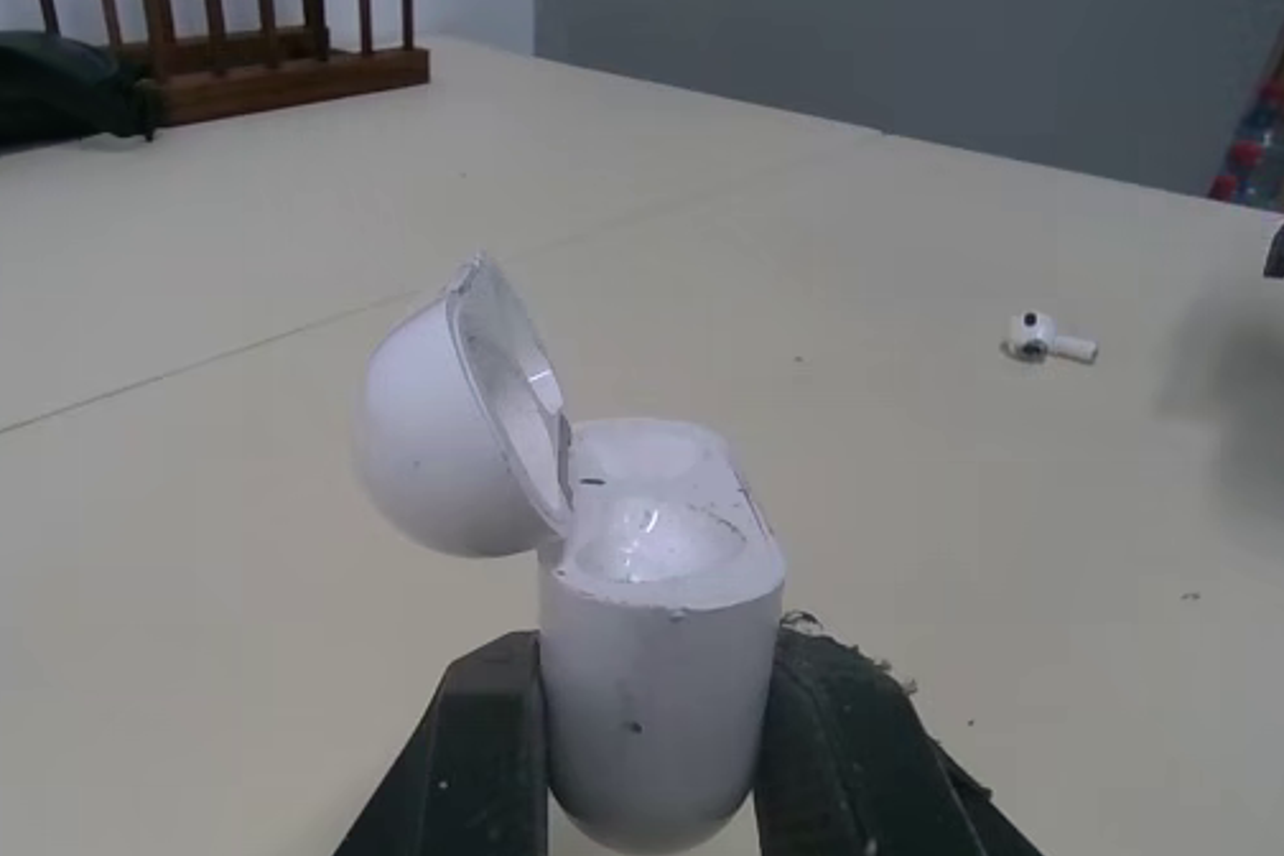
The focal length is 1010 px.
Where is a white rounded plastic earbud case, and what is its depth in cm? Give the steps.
Pixel: (661, 559)
Edges: (441, 297), (746, 791)
Apparent size = √((746 − 441)² + (791 − 297)²) = 581 px
Real size ≈ 4.8 cm
Distance = focal length × real size ÷ apparent size = 1010 × 4.8 ÷ 581 = 8.3 cm
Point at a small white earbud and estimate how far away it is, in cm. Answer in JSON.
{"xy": [1035, 340], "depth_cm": 32.9}
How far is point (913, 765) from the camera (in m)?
0.070
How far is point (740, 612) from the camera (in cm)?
7.7
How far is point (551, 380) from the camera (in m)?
0.095
